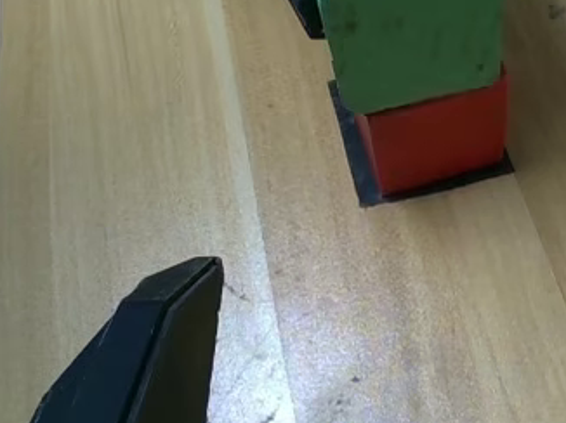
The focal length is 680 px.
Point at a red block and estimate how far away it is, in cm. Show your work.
Position in the image: (421, 143)
Opposite edges: (370, 157), (507, 113)
Size in pixels = √((507 − 370)² + (157 − 113)²) = 144 px
Physical size ≈ 4.1 cm
Distance from the camera = focal length × physical size ÷ size in pixels = 680 × 4.1 ÷ 144 = 19.4 cm
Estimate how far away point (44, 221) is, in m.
0.223
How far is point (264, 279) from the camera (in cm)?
20.3
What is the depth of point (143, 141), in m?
0.234
